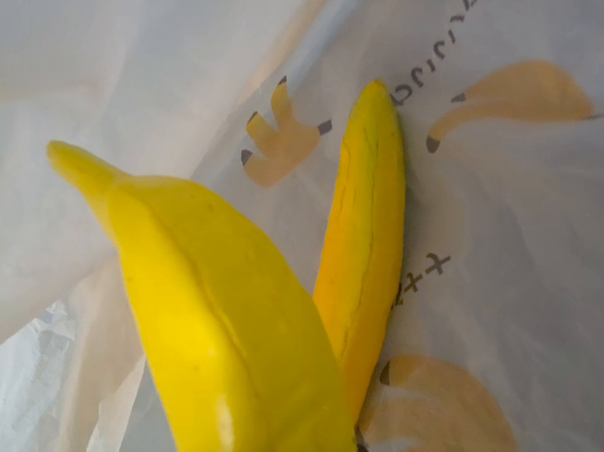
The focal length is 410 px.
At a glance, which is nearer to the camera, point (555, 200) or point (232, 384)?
point (232, 384)

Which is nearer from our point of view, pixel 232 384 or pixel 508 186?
pixel 232 384

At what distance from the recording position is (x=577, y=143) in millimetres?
133

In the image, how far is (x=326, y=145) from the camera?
0.668ft

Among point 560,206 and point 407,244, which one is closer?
point 560,206

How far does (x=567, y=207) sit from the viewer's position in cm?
13.1

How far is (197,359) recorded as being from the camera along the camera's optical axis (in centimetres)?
6.9

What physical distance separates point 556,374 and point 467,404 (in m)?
0.029

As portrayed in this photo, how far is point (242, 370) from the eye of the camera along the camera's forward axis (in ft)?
0.220

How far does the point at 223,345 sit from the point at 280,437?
18 mm

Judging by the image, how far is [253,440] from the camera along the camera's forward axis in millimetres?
66

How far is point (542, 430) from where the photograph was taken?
0.122 m

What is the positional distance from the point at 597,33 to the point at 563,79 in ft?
0.047

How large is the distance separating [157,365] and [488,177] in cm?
12.7

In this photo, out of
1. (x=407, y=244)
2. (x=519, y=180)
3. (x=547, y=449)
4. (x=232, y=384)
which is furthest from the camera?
(x=407, y=244)

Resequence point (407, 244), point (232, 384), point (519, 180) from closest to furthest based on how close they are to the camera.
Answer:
point (232, 384) → point (519, 180) → point (407, 244)

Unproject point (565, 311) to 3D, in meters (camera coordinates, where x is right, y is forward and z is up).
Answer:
(0.079, 0.126, -0.024)

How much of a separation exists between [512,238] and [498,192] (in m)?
0.016

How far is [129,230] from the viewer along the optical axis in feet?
0.247

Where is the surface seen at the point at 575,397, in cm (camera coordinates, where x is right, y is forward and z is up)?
(7.9, 12.0, -4.7)

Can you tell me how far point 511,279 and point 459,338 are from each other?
0.083ft

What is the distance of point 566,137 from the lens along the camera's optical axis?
0.135 meters

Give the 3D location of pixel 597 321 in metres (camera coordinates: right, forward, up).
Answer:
(0.085, 0.121, -0.026)
